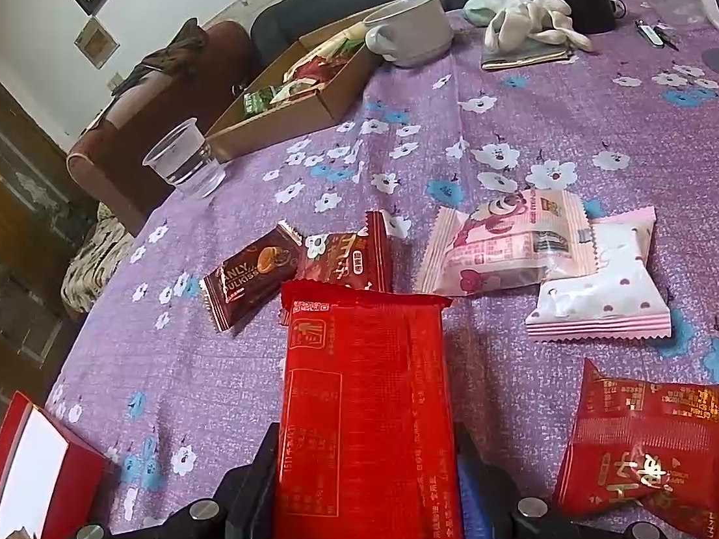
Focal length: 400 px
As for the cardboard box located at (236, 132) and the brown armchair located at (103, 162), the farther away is the brown armchair.
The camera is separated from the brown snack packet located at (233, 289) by 0.233 metres.
